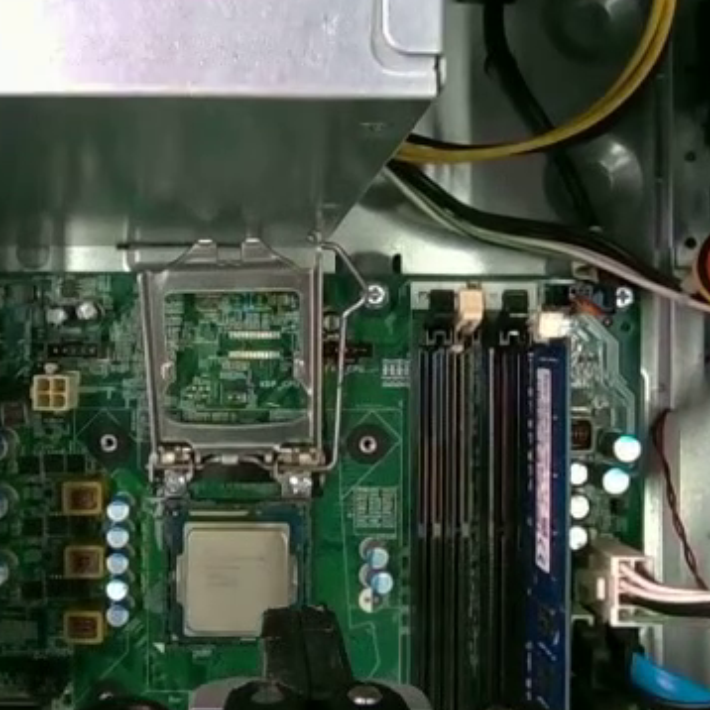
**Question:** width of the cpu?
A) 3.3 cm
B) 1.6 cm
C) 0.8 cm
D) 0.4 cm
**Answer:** A)

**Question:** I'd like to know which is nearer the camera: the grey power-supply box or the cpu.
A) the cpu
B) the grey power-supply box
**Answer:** B)

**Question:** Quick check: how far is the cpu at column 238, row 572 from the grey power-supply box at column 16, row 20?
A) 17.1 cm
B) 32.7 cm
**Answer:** A)

